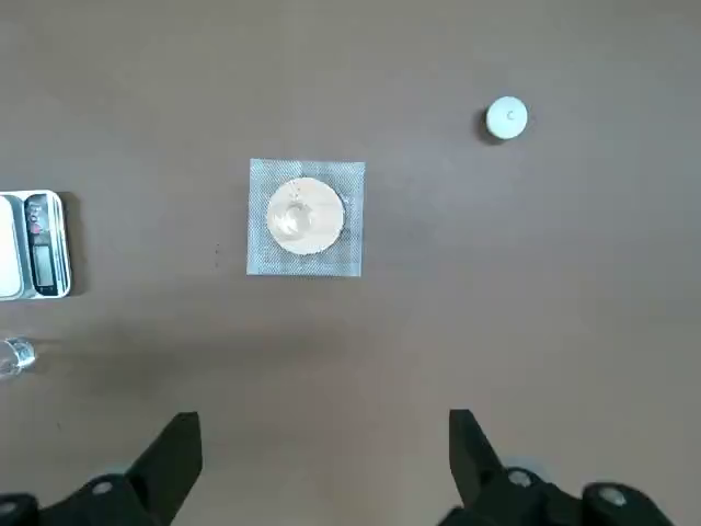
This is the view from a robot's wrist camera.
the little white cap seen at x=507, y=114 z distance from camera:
538 millimetres
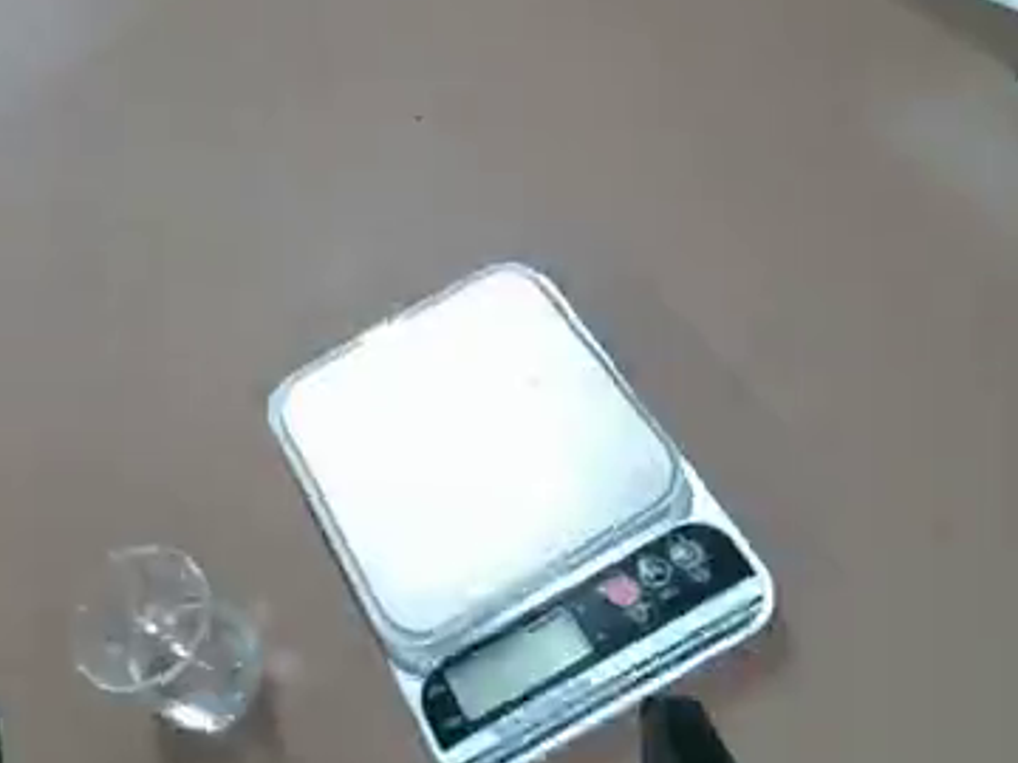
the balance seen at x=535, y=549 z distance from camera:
438 millimetres
